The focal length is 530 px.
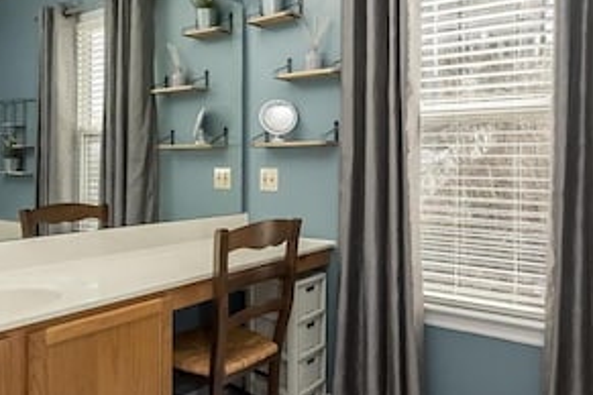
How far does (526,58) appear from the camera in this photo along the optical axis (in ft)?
6.40

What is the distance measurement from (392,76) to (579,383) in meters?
1.27

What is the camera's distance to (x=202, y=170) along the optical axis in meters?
2.62

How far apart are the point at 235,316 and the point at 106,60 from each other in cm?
114

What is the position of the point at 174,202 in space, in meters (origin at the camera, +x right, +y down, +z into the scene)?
(-0.57, 0.01, 2.51)

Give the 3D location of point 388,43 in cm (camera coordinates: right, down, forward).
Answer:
(38, -64, 215)

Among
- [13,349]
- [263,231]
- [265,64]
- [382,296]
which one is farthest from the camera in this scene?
[265,64]

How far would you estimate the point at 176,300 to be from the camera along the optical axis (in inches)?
69.2

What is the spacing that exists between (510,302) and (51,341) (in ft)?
5.26

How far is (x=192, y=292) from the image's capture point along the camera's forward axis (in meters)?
1.82

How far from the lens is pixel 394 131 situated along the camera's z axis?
2104mm

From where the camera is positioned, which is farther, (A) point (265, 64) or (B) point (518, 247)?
(A) point (265, 64)

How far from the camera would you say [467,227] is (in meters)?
2.17

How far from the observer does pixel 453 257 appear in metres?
2.22

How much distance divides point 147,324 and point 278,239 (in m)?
0.52

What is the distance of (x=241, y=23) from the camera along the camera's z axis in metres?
2.64

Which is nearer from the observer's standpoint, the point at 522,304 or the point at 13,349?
the point at 13,349

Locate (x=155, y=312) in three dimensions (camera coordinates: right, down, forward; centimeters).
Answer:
(-43, 35, 168)

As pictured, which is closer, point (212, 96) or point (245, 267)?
point (245, 267)

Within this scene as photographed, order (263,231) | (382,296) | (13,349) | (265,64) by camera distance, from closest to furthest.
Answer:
1. (13,349)
2. (263,231)
3. (382,296)
4. (265,64)

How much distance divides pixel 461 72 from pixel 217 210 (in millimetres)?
1328

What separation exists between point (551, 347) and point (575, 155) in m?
0.66

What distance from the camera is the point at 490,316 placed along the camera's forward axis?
209 cm
